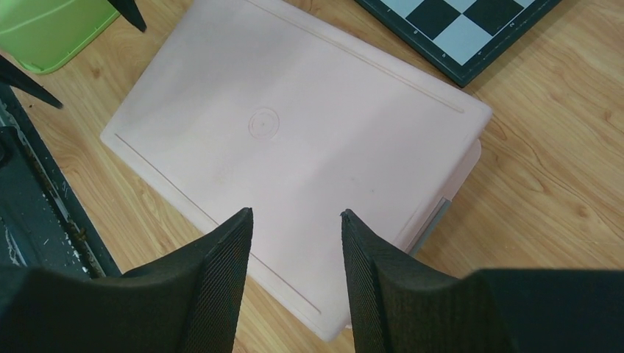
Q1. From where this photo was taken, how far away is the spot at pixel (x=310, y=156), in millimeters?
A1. I'd say 229 mm.

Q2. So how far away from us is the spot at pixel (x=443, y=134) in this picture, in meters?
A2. 0.209 m, roughly.

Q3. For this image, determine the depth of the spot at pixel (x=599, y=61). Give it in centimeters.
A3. The spot at pixel (x=599, y=61) sits about 26.7 cm away.

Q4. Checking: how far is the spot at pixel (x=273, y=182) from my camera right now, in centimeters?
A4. 23.3 cm, roughly.

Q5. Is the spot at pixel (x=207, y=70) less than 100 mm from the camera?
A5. no

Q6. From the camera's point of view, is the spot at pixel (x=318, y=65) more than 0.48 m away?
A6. no

